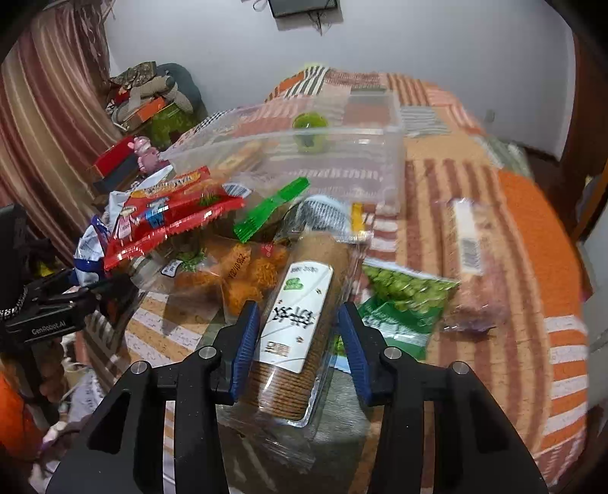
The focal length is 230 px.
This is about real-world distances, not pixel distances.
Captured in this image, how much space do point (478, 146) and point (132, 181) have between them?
131.0cm

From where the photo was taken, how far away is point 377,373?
0.068 m

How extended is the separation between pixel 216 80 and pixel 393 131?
180.6cm

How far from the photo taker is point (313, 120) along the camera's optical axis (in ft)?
0.893

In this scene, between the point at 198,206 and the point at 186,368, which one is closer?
the point at 186,368

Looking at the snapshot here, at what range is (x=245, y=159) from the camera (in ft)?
0.671

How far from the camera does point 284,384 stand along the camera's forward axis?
0.271 feet

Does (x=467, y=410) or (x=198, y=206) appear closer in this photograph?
(x=467, y=410)

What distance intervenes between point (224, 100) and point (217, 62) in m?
0.336

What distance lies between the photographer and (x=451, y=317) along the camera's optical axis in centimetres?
10.6

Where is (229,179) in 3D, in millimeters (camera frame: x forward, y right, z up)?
(171, -52, 56)

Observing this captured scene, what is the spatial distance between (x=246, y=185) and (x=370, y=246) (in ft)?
0.332

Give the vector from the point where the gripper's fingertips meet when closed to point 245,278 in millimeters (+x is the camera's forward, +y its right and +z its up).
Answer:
(3, -31, 22)

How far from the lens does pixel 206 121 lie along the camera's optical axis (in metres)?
0.990

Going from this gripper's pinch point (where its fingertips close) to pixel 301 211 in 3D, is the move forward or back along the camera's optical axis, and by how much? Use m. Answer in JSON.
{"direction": "forward", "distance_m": 0.047}

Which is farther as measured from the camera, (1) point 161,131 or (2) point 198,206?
(1) point 161,131

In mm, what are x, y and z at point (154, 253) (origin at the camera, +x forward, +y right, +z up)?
(126, -88, -1)

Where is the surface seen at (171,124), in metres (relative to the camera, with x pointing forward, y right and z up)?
(1.303, -0.887, 0.903)

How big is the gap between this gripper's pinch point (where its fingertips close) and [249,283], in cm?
3.4

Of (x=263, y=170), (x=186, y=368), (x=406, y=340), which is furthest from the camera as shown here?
(x=263, y=170)

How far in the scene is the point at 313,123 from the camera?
0.273 meters

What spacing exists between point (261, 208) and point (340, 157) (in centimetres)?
7.7

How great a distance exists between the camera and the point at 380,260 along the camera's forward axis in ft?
0.519

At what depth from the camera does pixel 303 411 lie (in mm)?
81

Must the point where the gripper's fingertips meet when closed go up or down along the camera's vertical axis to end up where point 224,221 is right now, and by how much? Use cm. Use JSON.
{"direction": "up", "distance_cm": 5.5}

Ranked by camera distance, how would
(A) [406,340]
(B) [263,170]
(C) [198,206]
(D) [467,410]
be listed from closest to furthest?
(D) [467,410], (A) [406,340], (C) [198,206], (B) [263,170]

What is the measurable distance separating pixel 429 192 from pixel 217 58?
5.859ft
